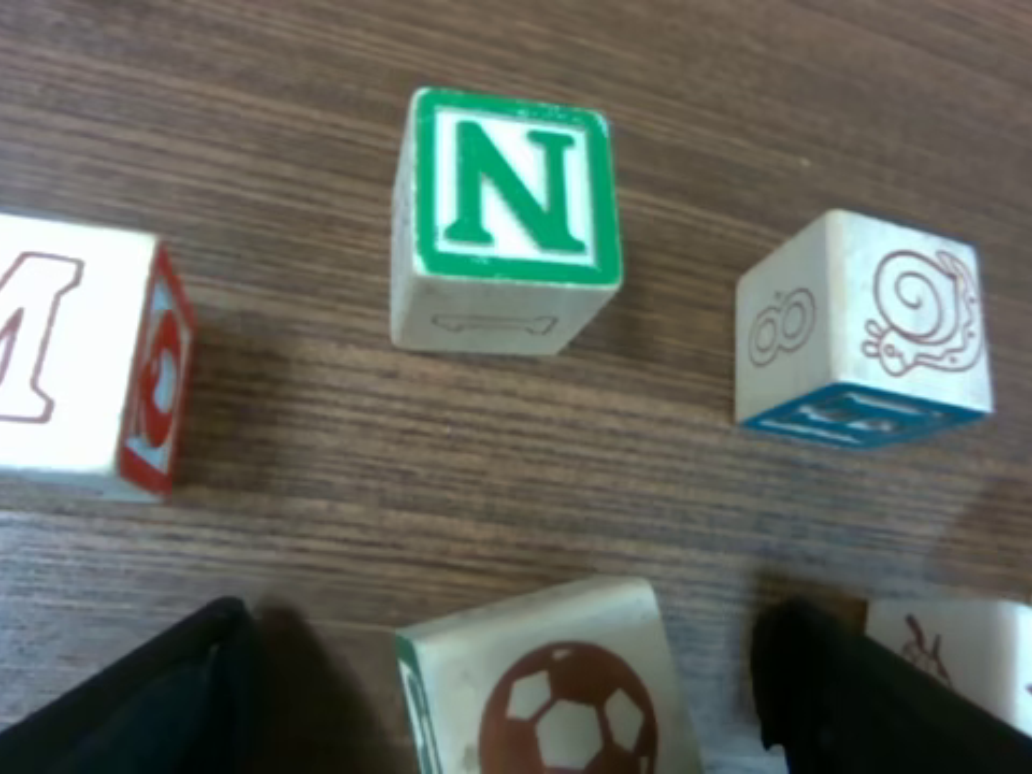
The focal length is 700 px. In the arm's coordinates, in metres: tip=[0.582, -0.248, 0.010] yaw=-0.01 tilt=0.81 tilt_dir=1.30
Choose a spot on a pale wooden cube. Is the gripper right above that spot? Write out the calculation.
Pale wooden cube: pixel (863, 351)
Where the gripper would land: (510, 635)
Gap right in the picture ≈ 0.054 m
Gap up in the picture ≈ 0.043 m
Picture right, in the arm's axes = (cos(yaw), sin(yaw)) = (cos(-0.01), sin(-0.01)) = (1.000, -0.010)
Picture up, in the arm's axes = (-sin(yaw), cos(yaw)) = (0.010, 1.000)
Move = gap right × picture right + gap up × picture up = 0.054 × (1.000, -0.010) + 0.043 × (0.010, 1.000) = (0.054, 0.042) m
Target = tip + move = (0.582, -0.248) + (0.054, 0.042) = (0.636, -0.206) m
Distance to move = √(0.054² + 0.042²) = 0.068 m
Lined up (within 0.02 m)? 0.068 ≥ 0.02, so no
